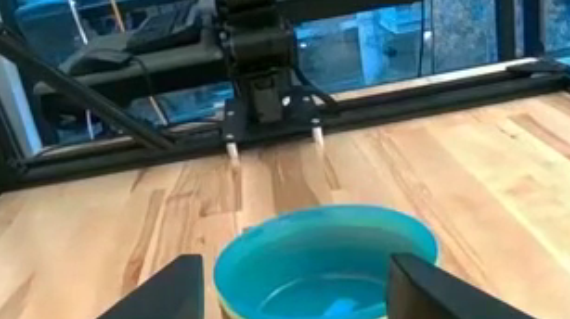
farthest of the point at (424,284) and the point at (266,264)	The point at (266,264).
closer one (the point at (355,306), the point at (97,297))	The point at (355,306).
Distance (the point at (266,264), the point at (355,306))	5.6 cm.
